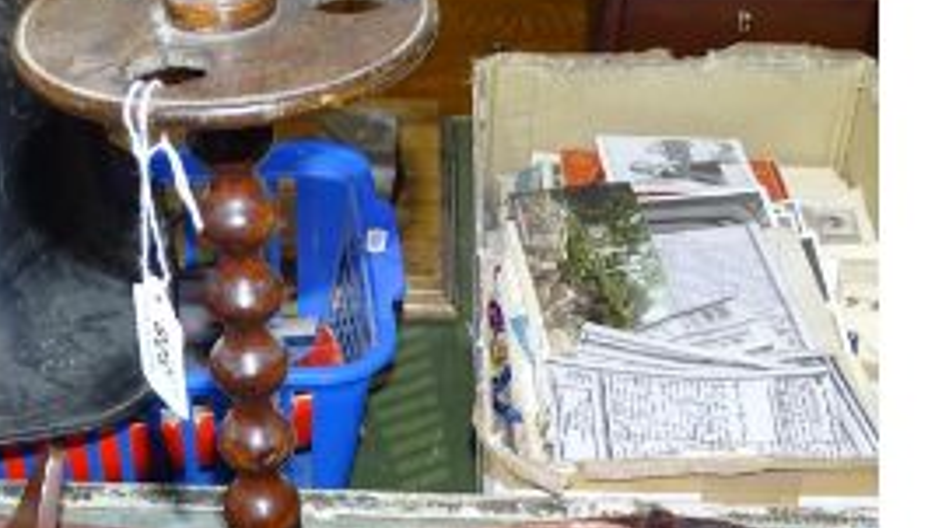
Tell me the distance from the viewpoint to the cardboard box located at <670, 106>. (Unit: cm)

196.1

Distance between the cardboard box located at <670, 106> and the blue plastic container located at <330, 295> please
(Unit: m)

0.317

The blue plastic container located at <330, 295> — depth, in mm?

1896

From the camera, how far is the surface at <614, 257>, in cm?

181.9

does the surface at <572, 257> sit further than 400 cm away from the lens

No.

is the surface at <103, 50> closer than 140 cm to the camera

Yes.

